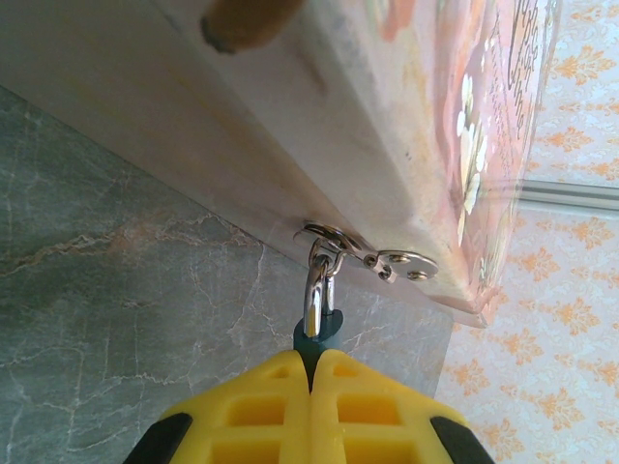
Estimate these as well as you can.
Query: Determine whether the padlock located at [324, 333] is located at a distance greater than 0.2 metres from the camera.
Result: no
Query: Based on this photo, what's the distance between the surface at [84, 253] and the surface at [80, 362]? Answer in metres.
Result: 0.032
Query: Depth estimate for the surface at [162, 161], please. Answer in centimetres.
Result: 9.7
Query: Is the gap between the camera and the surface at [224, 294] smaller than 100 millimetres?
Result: no
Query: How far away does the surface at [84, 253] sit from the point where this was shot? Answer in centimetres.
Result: 10.2
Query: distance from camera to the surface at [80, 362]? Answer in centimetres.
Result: 10.7
